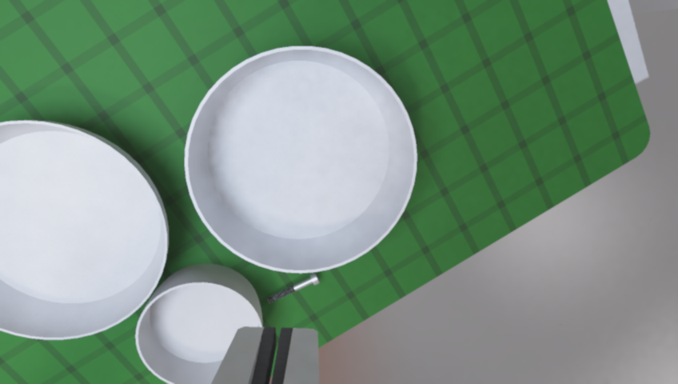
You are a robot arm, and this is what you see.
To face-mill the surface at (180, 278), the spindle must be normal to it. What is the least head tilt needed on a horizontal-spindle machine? 2°.
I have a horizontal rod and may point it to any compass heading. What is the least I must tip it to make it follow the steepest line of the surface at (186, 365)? 84°.
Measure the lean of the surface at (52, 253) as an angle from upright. 90°.
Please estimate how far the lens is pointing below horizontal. 72°.
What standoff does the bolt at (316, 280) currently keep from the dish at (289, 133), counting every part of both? 0.02m.
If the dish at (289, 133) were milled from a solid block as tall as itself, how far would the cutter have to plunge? 0.03m.
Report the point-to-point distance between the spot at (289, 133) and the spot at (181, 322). 0.13m.
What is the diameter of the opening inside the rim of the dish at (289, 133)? 0.11m.
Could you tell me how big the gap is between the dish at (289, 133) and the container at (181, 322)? 0.02m.
